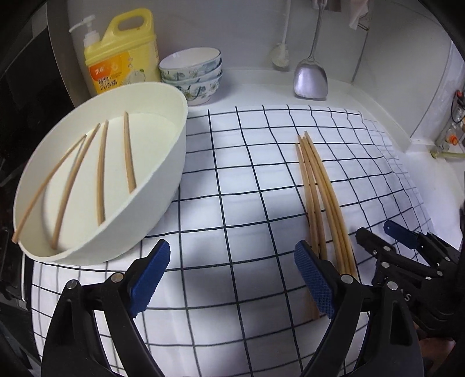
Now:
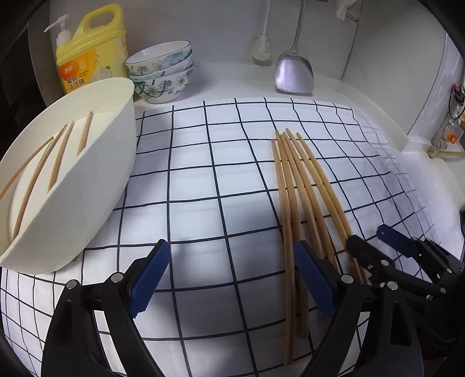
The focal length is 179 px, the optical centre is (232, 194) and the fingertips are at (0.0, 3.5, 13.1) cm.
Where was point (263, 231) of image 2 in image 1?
[293, 217]
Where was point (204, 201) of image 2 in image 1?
[247, 194]
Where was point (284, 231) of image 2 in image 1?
[310, 217]
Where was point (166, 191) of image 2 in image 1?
[216, 186]
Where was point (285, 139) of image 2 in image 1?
[306, 143]
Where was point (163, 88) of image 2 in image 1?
[197, 92]
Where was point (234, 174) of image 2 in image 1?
[269, 172]
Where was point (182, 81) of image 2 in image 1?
[214, 87]
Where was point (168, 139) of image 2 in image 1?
[209, 141]
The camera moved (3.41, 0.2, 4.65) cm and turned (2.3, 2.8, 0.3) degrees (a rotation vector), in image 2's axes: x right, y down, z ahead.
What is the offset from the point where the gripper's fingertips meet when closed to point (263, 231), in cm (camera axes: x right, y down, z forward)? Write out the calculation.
In image 1: (293, 217)
Lens distortion: too large to triangulate
Depth: about 14.8 cm
Right of the camera = (x - centre x) * depth / focal length = (263 - 232) * 14.8 / 179 = 2.6 cm
Down from the camera = (y - centre y) * depth / focal length = (231 - 194) * 14.8 / 179 = 3.1 cm
From the fingertips = (right, down, depth) - fingertips = (2.6, 3.1, 14.8) - (0.0, 3.5, 13.1) = (2.6, -0.4, 1.7) cm
Is that point where the fingertips would close? no
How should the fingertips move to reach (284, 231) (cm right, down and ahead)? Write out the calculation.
In image 1: (310, 217)
Lens distortion: too large to triangulate
Depth: about 14.6 cm
Right of the camera: about 4.4 cm
Down from the camera: about 3.2 cm
From the fingertips = (right, down, depth) - fingertips = (4.4, 3.2, 14.6) - (0.0, 3.5, 13.1) = (4.4, -0.3, 1.5) cm
Is that point where the fingertips would close? no
